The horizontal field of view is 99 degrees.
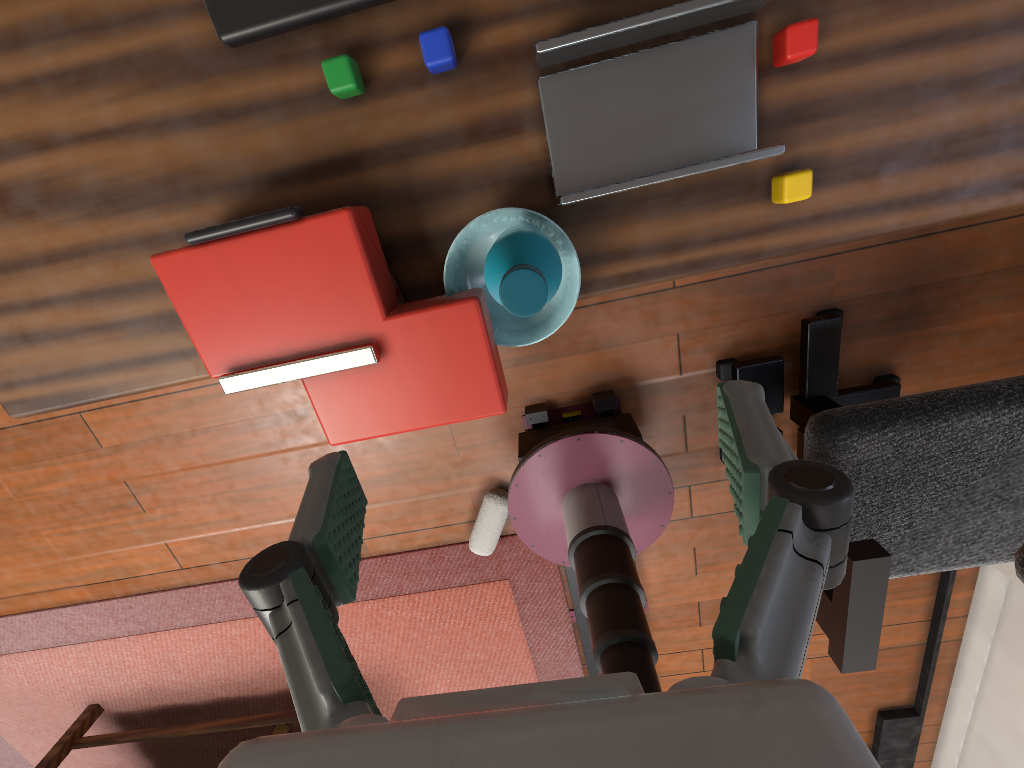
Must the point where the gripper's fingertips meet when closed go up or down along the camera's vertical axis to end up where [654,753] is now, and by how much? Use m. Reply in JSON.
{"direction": "down", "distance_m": 0.016}

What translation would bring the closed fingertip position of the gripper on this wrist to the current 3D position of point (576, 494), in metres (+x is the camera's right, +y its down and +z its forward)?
(0.169, 0.278, 1.032)

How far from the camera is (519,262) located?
0.314 meters

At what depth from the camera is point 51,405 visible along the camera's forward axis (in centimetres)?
60.9

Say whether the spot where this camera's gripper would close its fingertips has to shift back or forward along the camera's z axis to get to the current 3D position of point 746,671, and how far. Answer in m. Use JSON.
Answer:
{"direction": "back", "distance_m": 0.087}

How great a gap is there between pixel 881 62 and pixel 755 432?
56.1 cm

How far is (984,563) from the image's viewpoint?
3.179ft

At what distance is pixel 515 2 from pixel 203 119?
35.1cm

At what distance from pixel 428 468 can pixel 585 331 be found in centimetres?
71.0

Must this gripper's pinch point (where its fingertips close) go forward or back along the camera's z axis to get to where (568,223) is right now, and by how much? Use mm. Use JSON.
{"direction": "forward", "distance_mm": 348}

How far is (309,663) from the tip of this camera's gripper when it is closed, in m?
0.092

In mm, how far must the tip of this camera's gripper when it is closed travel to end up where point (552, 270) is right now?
213

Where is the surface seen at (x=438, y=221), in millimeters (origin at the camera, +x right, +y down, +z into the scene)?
(-85, -189, 507)

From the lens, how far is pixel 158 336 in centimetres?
56.7

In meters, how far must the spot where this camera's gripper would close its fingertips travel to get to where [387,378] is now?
0.361

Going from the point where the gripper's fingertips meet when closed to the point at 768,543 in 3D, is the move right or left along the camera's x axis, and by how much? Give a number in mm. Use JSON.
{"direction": "right", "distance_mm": 43}

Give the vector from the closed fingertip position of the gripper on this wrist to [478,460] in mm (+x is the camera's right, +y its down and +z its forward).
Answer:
(-121, 239, 1340)

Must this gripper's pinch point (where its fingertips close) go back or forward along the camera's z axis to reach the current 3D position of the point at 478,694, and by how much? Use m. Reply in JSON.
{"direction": "back", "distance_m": 0.096}

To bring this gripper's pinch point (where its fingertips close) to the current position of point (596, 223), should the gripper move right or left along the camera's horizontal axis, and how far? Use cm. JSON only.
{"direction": "right", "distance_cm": 9.1}

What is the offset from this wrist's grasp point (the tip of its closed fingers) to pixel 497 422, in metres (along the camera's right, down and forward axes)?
(-0.054, 0.104, 1.282)
